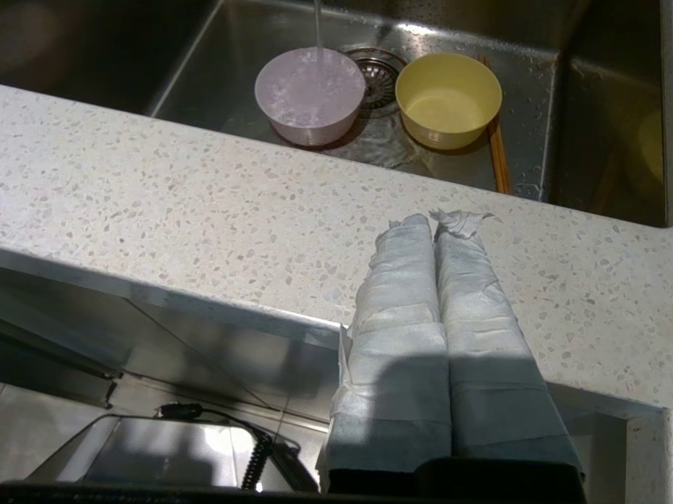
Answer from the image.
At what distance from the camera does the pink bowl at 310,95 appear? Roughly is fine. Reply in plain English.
The pink bowl at 310,95 has a depth from the camera of 53 centimetres.

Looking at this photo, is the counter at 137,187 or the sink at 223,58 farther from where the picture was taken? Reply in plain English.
Of the counter at 137,187 and the sink at 223,58, the one farther from the camera is the sink.

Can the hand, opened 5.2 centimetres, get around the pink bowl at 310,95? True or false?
False.

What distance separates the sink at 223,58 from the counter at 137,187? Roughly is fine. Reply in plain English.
The real-world distance between the sink at 223,58 and the counter at 137,187 is approximately 43 centimetres.

